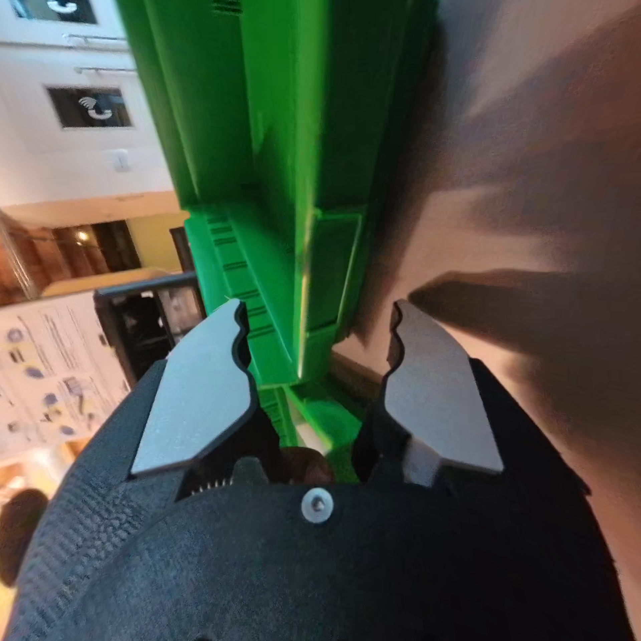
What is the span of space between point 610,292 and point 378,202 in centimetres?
8.6

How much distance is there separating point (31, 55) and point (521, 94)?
18.225ft

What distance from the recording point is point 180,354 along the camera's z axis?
91mm

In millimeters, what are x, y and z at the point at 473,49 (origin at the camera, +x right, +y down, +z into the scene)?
(47, -83, 82)

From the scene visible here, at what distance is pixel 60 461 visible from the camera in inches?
109.13

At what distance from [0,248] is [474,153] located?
6005 millimetres

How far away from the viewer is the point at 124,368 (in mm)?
319

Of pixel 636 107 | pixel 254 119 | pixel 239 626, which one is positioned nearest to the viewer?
pixel 239 626

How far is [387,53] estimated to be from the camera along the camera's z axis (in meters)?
0.077

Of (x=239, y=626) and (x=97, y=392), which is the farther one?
(x=97, y=392)

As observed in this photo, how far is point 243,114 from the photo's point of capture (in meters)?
0.302

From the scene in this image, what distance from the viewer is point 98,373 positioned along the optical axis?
510 mm

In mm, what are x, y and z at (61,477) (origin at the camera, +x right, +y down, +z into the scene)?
(-2622, 1592, 2720)

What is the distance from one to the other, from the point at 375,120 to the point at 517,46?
0.039m

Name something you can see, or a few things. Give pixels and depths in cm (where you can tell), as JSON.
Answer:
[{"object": "tan table", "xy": [503, 104], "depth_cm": 7.9}, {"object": "black cabinet", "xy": [139, 326], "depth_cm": 32.9}, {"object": "green plastic drawer", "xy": [294, 139]}]

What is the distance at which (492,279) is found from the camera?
0.316 ft

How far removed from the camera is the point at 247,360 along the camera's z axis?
106mm

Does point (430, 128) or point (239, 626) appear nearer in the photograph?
point (239, 626)
